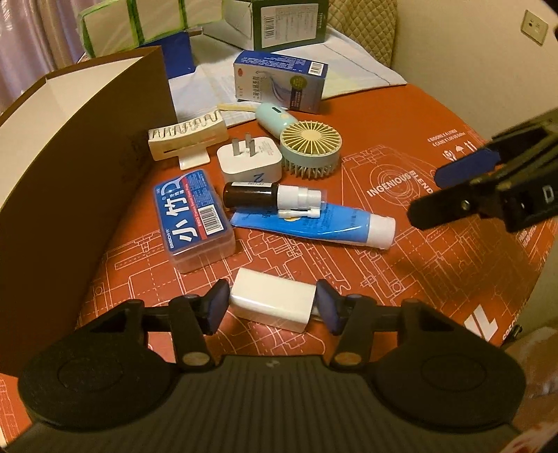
Q1. depth of the spot located at (192, 215)
In cm, please. No need to be exact.
A1. 20 cm

Q2. Now find how far the spot at pixel (370, 276) is from the spot located at (400, 271). In cm, please. No need to be exact.
A2. 3 cm

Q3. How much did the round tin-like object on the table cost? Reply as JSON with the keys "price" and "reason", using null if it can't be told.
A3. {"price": null, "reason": "The photo doesn't show what it cost."}

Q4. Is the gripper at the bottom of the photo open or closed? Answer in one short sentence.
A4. The gripper is closed around an object.

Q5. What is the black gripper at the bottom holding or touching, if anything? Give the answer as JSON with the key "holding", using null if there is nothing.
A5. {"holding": "a small white rounded object"}

